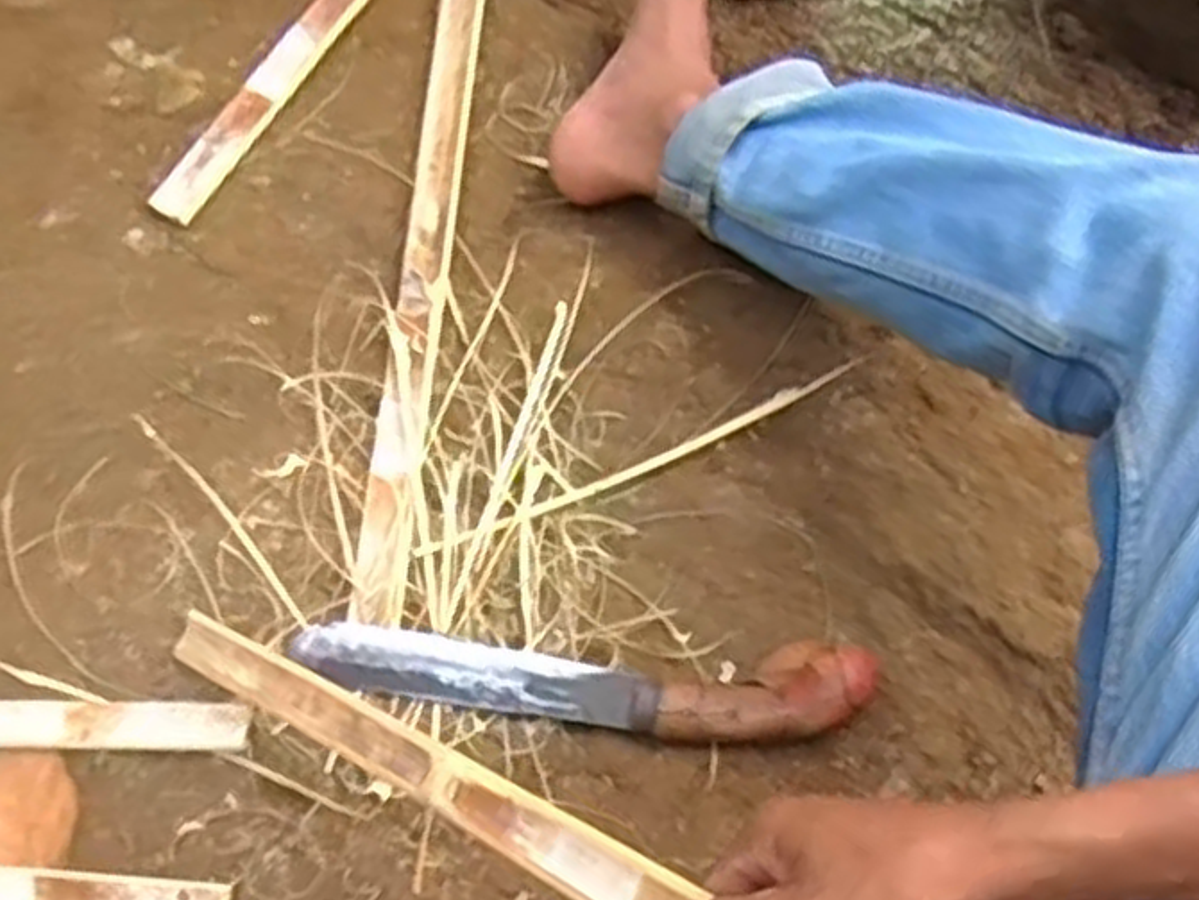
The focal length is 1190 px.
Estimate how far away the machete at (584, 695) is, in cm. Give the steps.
Opposite edges: (289, 657), (879, 684)
Real span: about 34.8 cm
Span in pixels = sqrt((879 - 289)^2 + (684 - 657)^2) = 591 px
Distance = focal length * real span / span in pixels = 1190 * 34.8 / 591 = 70.1 cm
